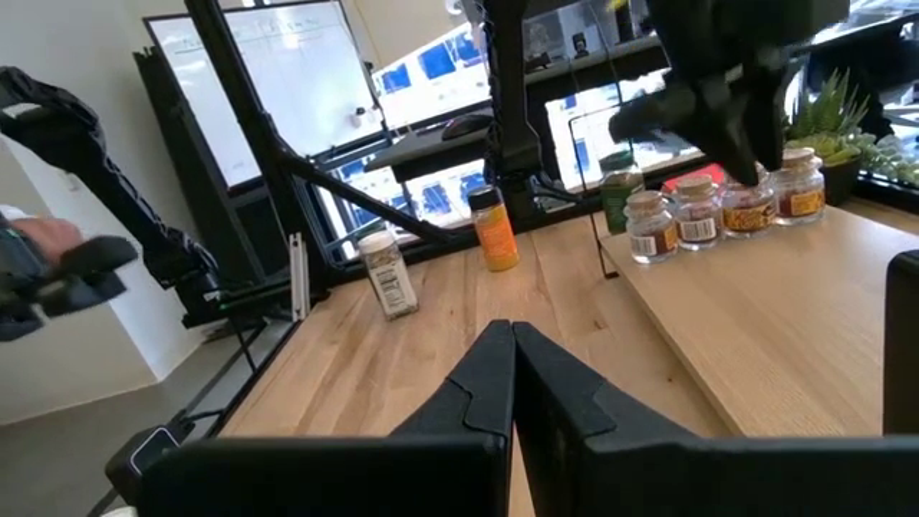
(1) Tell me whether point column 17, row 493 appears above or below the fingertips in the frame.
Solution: below
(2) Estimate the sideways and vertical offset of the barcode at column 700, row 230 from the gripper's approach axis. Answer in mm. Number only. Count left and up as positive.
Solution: [-195, -65]
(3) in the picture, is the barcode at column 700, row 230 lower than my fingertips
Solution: no
